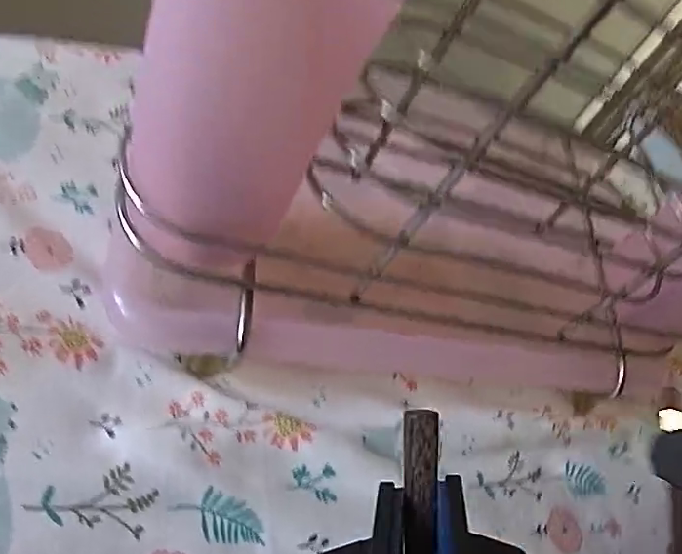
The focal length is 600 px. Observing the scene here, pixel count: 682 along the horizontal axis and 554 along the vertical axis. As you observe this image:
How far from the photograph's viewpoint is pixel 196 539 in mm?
181

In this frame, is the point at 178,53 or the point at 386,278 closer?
the point at 178,53

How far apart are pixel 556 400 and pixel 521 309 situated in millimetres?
61

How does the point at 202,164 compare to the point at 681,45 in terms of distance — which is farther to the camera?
the point at 681,45

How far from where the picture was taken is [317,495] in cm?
20.5

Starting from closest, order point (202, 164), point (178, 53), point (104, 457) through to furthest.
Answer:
point (178, 53), point (202, 164), point (104, 457)

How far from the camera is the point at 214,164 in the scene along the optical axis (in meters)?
0.157

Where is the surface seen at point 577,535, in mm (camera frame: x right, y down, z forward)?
(102, 113, 232)

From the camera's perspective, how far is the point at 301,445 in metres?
0.210

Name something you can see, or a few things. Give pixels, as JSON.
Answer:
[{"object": "wire dish rack", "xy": [514, 169]}]

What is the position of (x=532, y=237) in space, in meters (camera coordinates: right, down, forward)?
(0.089, -0.020, 0.273)

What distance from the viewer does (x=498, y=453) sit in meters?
0.243

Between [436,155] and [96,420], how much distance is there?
0.188 m

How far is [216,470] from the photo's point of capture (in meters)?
0.195

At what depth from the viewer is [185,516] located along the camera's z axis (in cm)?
18.4

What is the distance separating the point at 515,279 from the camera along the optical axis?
0.828ft

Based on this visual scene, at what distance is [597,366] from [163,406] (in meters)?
0.184

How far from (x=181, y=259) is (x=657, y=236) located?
19.6 cm
